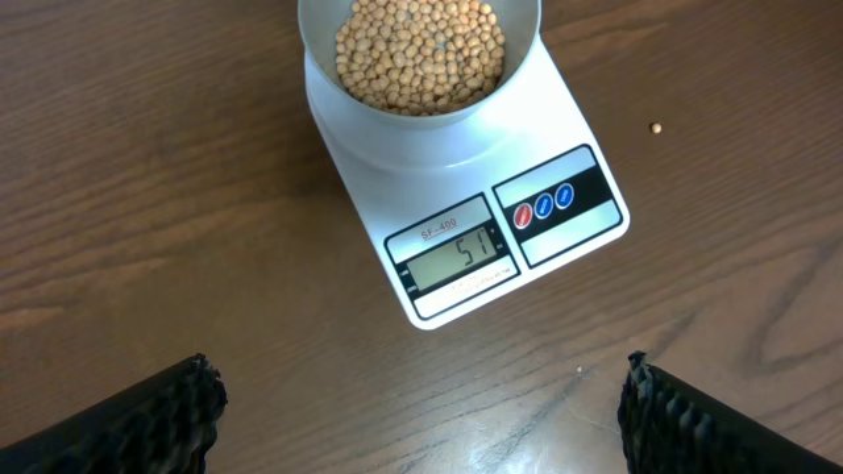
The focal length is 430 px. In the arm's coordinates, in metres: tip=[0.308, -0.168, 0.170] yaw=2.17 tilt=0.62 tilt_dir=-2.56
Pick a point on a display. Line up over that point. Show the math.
Display: pixel (469, 249)
Where the gripper would land: (419, 336)
Error right in the picture ≈ 0.030 m
Error up in the picture ≈ 0.053 m
Picture right, in the arm's axes = (cos(yaw), sin(yaw)) = (cos(2.17), sin(2.17)) = (-0.564, 0.826)
Picture up, in the arm's axes = (-sin(yaw), cos(yaw)) = (-0.826, -0.564)
Move = error right * picture right + error up * picture up = 0.030 * (-0.564, 0.826) + 0.053 * (-0.826, -0.564) = (-0.061, -0.005) m
Goal = tip + move = (0.308, -0.168) + (-0.061, -0.005) = (0.247, -0.173) m
Length of the move = sqrt((-0.061)^2 + (-0.005)^2) = 0.061 m
Lined up to begin with (within 0.02 m)? 0.061 >= 0.02, so no
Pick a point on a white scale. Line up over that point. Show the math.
White scale: pixel (488, 198)
Where the gripper would land: (419, 336)
Error right in the picture ≈ 0.040 m
Error up in the picture ≈ 0.084 m
Picture right, in the arm's axes = (cos(yaw), sin(yaw)) = (cos(2.17), sin(2.17)) = (-0.564, 0.826)
Picture up, in the arm's axes = (-sin(yaw), cos(yaw)) = (-0.826, -0.564)
Move = error right * picture right + error up * picture up = 0.040 * (-0.564, 0.826) + 0.084 * (-0.826, -0.564) = (-0.092, -0.014) m
Goal = tip + move = (0.308, -0.168) + (-0.092, -0.014) = (0.216, -0.182) m
Length of the move = sqrt((-0.092)^2 + (-0.014)^2) = 0.093 m
Lined up to begin with (within 0.02 m)? 0.093 >= 0.02, so no
